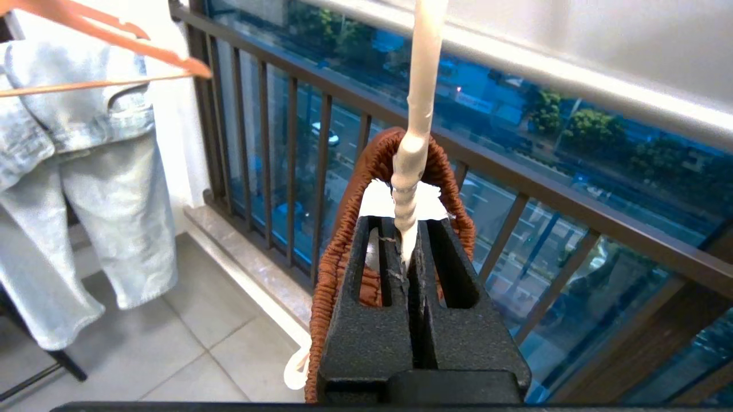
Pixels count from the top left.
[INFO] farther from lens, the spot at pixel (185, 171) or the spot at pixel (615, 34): the spot at pixel (185, 171)
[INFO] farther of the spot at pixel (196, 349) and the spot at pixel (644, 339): the spot at pixel (196, 349)
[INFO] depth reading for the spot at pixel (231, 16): 42.2 inches
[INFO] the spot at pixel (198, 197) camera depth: 67.3 inches
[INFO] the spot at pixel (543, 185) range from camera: 23.9 inches
